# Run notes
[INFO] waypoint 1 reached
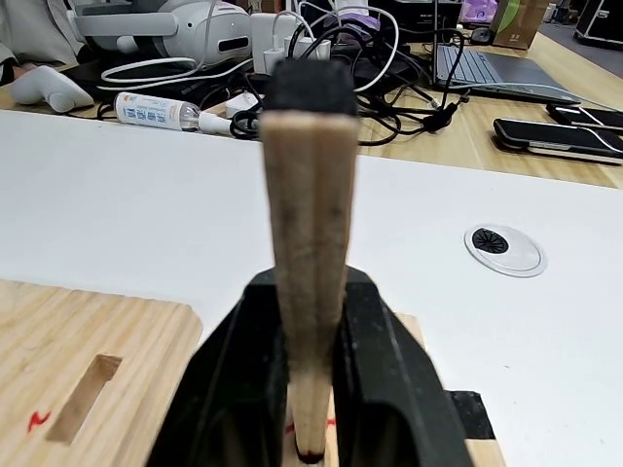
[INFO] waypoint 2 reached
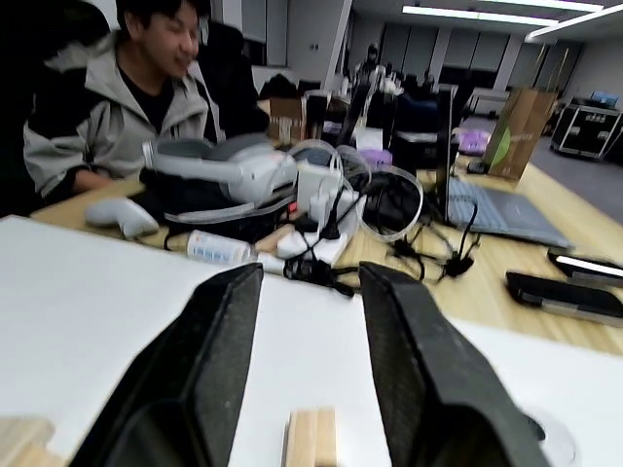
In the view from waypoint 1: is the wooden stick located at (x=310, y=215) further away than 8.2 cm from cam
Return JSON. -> {"result": false}
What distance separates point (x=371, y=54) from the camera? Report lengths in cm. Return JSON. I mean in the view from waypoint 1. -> {"result_cm": 53.3}
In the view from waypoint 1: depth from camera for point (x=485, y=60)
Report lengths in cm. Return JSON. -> {"result_cm": 67.3}
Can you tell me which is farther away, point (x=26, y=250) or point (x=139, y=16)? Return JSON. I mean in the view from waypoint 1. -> {"result": "point (x=139, y=16)"}
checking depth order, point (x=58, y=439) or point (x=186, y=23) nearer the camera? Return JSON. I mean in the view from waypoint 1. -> {"result": "point (x=58, y=439)"}
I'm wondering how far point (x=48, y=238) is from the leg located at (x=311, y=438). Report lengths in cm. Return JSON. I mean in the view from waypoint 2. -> {"result_cm": 47.0}
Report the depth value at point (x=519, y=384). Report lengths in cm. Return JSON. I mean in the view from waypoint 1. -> {"result_cm": 15.7}
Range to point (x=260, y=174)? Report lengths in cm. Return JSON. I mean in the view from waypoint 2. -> {"result_cm": 49.2}
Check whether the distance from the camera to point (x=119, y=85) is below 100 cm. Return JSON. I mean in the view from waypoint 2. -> {"result": true}
